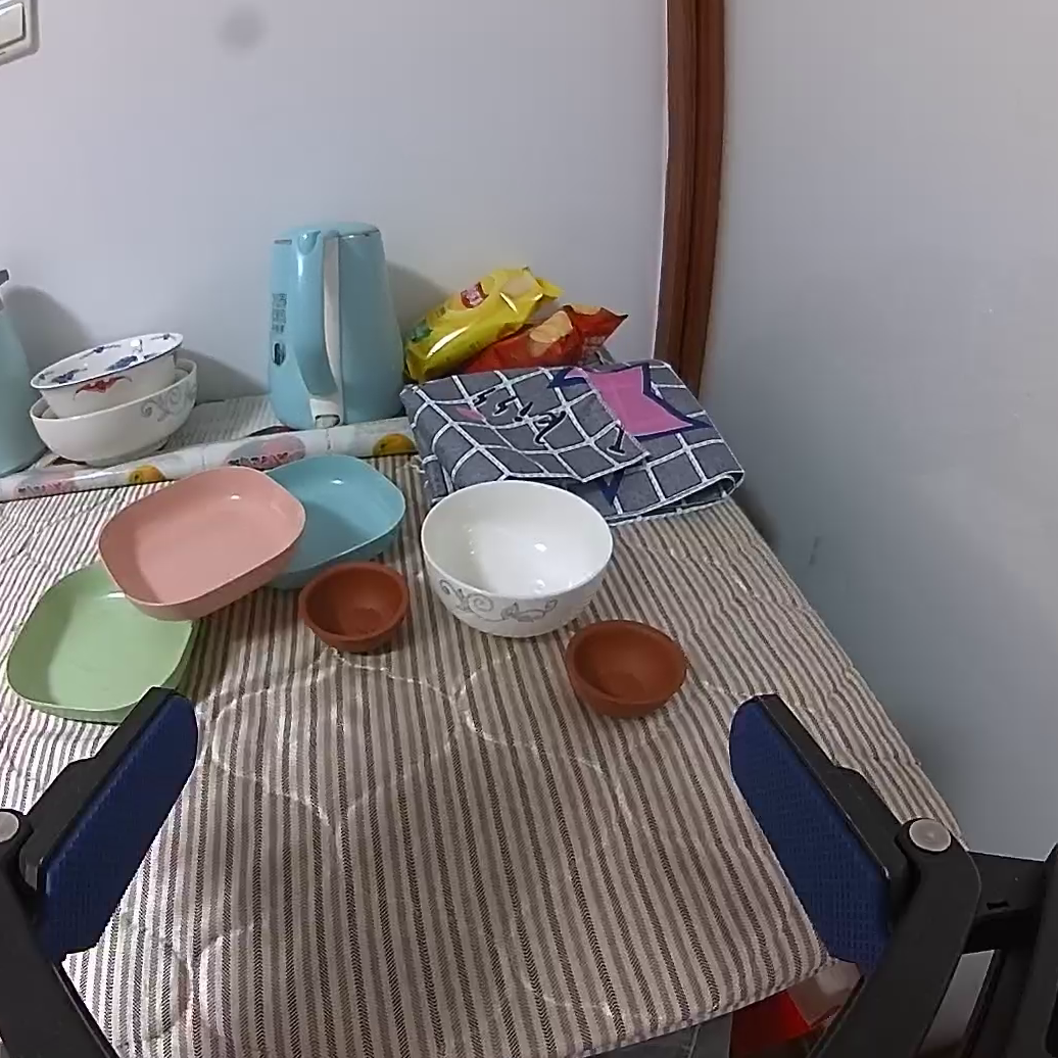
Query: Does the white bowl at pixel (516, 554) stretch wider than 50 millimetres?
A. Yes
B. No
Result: A. Yes
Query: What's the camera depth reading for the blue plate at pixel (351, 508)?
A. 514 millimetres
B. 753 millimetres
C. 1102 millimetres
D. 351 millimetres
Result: A. 514 millimetres
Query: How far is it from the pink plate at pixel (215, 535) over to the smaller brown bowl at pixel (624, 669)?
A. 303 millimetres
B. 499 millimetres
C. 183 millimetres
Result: A. 303 millimetres
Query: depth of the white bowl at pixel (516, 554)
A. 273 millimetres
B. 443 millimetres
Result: B. 443 millimetres
